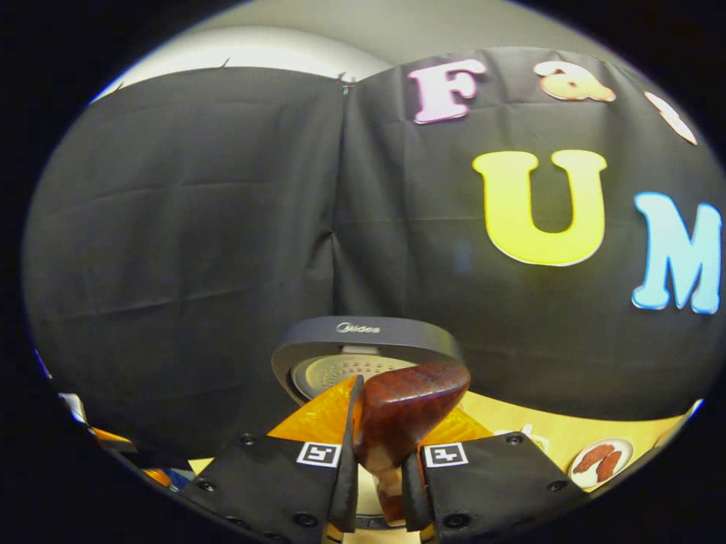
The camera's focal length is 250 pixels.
How far is the spoon handle located at (409, 408) from where the picture was taken?
5.9 cm.
Find the distance between the point at (197, 183) and the camera.
67.7 cm.
How far does the camera sit from the point at (355, 96)?
88.1 cm.
Find the real distance, not the image one, between the cooker lid located at (364, 351) and the spoon handle located at (409, 408).
14.6 cm.
From this vantage point, how far off is the point at (445, 271)?
63.5 cm.
Along the viewing direction, how far away is the point at (388, 195)?
77.7 cm.
Tell me how far into the scene the cooker lid located at (364, 351) sits, measured from the camera.
20.0 cm.
